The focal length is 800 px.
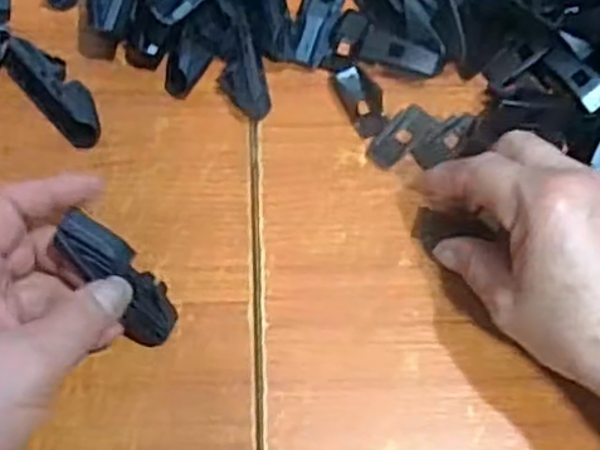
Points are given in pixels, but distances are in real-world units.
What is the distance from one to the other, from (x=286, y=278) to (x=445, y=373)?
8.9 cm

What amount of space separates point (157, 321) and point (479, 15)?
0.237 metres

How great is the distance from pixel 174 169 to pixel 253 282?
76 mm

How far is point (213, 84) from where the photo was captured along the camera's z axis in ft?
1.442

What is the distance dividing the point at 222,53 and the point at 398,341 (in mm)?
182

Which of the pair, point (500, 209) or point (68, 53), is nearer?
point (500, 209)

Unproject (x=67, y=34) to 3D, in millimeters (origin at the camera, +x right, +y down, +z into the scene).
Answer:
(-133, -109, 449)

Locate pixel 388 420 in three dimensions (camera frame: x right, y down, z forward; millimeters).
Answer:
(40, 90, 372)

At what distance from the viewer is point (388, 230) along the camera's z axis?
0.411 meters

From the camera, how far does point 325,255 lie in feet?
1.325

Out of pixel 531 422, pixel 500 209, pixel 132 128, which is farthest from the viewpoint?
pixel 132 128

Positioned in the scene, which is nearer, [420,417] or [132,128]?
[420,417]

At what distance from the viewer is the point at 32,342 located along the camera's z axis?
12.02 inches

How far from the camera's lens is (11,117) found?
1.397 ft

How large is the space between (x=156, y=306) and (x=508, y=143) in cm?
17.8

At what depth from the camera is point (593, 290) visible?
1.027ft

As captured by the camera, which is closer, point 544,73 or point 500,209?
point 500,209

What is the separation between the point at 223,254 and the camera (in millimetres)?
400

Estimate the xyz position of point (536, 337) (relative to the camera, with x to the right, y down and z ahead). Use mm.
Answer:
(95, 45, 326)

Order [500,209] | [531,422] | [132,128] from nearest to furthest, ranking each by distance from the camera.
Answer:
1. [500,209]
2. [531,422]
3. [132,128]

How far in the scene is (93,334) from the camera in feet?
1.072

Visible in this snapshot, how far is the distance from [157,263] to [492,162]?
0.167m

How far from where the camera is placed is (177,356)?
0.377 m
